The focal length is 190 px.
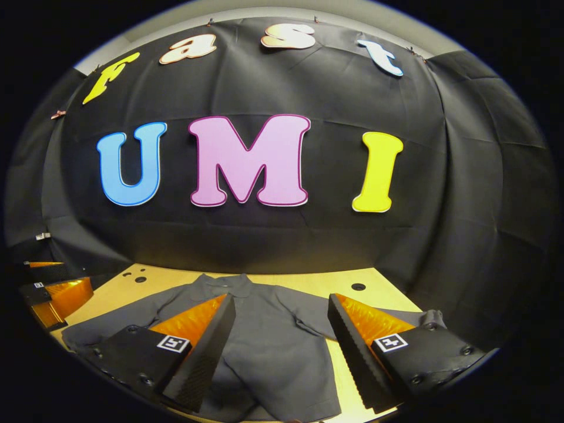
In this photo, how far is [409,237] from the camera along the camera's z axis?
2.210ft

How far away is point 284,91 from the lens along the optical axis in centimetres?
46.1

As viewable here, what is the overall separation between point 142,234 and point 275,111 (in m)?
0.671

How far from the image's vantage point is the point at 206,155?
1.583 feet

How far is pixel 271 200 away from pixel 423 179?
25.05 inches

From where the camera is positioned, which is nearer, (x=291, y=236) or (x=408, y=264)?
(x=291, y=236)

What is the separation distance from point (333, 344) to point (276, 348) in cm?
12.6

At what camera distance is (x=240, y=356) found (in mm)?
255

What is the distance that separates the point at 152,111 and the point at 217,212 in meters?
0.455

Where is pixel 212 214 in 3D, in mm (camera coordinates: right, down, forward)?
(-211, 8, 548)

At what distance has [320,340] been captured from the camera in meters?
0.312

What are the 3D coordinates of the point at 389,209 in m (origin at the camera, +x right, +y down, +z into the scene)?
(0.401, -0.011, 0.623)

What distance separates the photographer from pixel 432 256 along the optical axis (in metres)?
0.630

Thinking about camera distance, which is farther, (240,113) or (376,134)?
(376,134)

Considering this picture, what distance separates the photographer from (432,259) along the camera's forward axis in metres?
0.628

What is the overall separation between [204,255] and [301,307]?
393mm

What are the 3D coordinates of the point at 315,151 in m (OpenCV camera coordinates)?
(0.099, -0.204, 0.530)

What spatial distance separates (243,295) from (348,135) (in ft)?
2.139

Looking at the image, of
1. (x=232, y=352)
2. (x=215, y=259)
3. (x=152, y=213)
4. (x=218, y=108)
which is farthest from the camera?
(x=215, y=259)

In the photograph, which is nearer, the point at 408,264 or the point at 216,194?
the point at 216,194

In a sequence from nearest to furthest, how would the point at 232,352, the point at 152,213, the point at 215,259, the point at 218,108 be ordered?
the point at 232,352
the point at 218,108
the point at 152,213
the point at 215,259

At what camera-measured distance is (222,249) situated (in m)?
0.611

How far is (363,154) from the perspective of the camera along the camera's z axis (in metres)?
0.552
